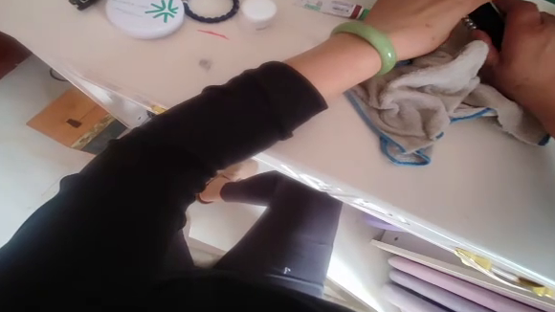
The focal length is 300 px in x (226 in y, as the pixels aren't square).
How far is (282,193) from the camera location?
60.8cm

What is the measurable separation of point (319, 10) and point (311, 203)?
1.371ft

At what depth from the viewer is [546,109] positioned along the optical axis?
301 mm

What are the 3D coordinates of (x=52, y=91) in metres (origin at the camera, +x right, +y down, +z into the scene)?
(-0.820, -0.305, 0.941)

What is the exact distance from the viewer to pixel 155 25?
0.249 meters

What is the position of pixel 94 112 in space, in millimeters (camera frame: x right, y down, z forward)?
(-477, -145, 700)

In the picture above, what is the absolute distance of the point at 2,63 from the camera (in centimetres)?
81.7

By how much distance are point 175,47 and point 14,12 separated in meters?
0.166

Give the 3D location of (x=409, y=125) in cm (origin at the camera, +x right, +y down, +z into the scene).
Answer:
(12.3, -4.0, 30.5)

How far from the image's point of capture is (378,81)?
295 millimetres

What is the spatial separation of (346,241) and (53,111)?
1.045m

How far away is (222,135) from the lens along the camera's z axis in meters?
0.224

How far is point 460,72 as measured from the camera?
0.288 m

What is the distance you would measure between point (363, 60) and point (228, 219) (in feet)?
2.718

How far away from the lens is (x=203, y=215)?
36.77 inches

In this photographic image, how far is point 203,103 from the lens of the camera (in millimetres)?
209
